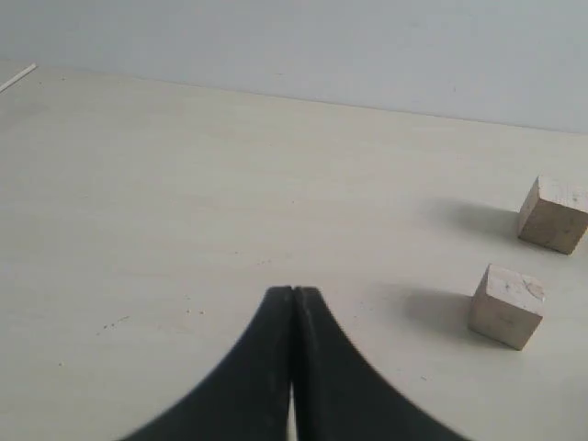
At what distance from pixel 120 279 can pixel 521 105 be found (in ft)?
1.940

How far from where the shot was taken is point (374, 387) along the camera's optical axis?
73mm

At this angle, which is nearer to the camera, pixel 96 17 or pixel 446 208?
pixel 446 208

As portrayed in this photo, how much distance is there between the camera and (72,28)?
0.628m

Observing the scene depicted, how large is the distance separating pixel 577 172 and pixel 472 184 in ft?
0.539

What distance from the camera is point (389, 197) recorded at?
48.3 cm

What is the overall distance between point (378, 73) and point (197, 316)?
453mm

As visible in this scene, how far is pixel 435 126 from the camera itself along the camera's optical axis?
25.49 inches

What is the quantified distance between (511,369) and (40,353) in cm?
31.8

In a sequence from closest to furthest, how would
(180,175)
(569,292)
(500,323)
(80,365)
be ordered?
(80,365)
(500,323)
(569,292)
(180,175)

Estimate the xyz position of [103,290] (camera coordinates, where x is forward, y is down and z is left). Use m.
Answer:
(0.338, 0.067, 0.140)

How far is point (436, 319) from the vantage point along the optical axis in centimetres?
35.3

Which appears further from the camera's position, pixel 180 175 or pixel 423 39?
pixel 423 39

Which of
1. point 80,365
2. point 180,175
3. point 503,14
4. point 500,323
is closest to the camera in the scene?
point 80,365

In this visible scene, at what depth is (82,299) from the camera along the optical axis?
1.082 feet

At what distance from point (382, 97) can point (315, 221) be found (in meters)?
0.306

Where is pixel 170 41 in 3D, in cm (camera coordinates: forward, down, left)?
(63.1, -22.0, 16.9)

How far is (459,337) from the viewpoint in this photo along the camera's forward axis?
0.341 metres

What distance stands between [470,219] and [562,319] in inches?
5.14

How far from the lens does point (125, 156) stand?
490 mm

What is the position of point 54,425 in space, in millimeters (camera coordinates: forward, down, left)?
(257, 127, 133)

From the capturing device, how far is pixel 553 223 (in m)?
0.430

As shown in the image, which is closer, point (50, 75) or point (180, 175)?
point (180, 175)
